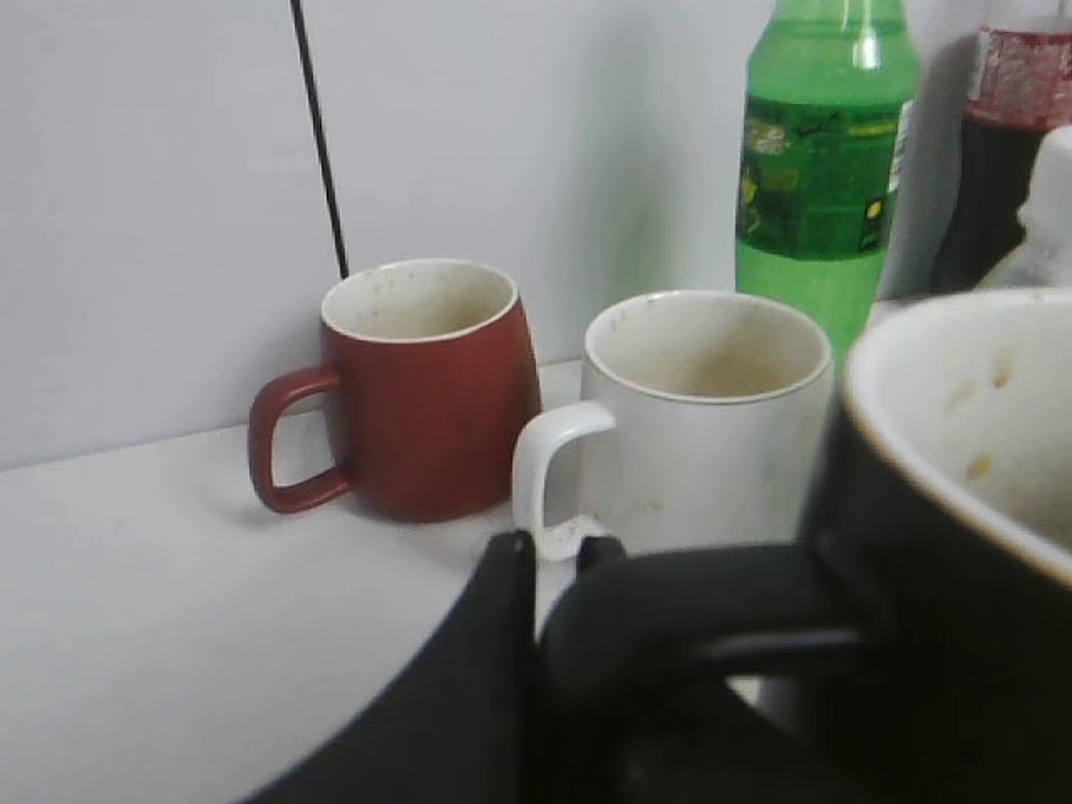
If the white mug seen at (704, 419) were picked up and set down at the dark red mug seen at (419, 384), which way would it have moved across the image: left or right?
A) right
B) left
B
Is the dark red mug seen at (419, 384) too wide for a 16 cm grip?
A) Yes
B) No
B
